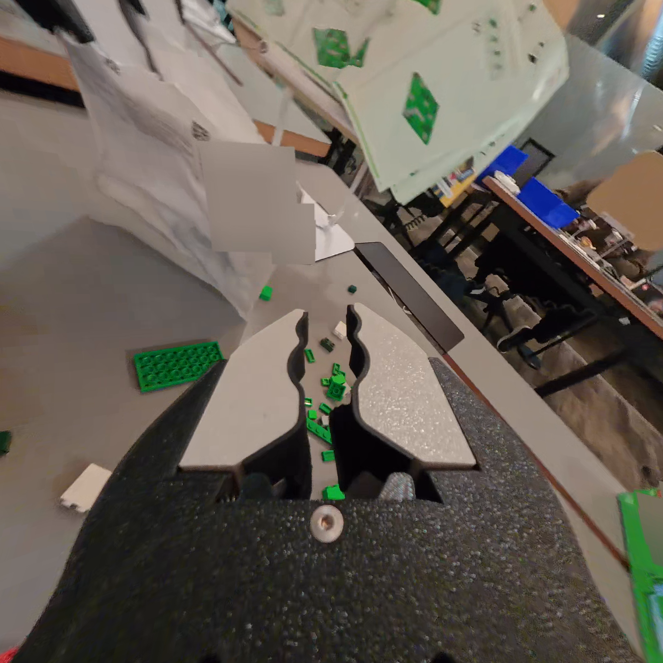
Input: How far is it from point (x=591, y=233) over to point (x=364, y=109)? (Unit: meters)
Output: 1.863 m
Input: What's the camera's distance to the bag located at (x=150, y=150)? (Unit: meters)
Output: 0.179 m
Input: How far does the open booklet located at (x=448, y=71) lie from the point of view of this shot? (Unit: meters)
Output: 0.282 m
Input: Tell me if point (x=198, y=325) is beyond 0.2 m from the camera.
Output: yes
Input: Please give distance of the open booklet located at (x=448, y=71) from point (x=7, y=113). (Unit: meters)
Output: 0.469 m
